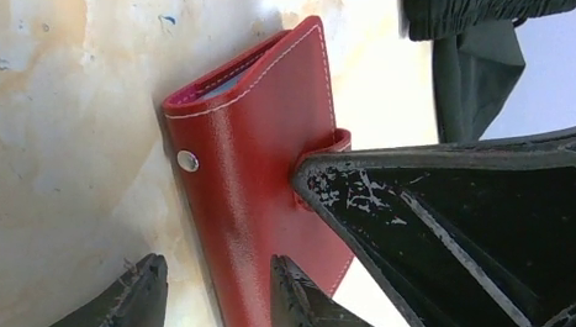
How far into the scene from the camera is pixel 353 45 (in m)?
0.25

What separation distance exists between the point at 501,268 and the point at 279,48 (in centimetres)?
8.6

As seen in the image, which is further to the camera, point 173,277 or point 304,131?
point 304,131

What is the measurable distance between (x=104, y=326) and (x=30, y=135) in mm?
48

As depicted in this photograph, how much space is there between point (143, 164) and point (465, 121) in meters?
0.32

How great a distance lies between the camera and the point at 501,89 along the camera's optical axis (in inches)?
18.03

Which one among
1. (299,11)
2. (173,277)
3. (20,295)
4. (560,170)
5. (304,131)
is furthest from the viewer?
(299,11)

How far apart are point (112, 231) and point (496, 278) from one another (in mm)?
100

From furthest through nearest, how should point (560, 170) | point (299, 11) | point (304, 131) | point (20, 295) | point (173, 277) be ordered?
point (299, 11) → point (304, 131) → point (173, 277) → point (560, 170) → point (20, 295)

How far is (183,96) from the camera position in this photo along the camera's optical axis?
145mm

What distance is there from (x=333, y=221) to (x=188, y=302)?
52 mm

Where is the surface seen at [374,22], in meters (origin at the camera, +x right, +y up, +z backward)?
(0.040, 0.066, -0.266)

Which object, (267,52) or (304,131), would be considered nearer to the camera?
(267,52)

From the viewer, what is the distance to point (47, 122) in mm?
113

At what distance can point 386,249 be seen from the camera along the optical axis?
161 millimetres

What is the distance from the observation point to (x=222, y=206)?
0.15 m

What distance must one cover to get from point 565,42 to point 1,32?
50.4 centimetres

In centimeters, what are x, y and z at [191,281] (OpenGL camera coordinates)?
(-3.1, -3.7, -16.5)

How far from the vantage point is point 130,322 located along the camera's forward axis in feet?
0.31

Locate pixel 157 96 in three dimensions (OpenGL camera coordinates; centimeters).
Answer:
(-3.6, 1.8, -14.3)

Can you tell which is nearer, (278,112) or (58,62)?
(58,62)

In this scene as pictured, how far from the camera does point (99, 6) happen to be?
123 millimetres

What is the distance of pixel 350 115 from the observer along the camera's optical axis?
0.25m
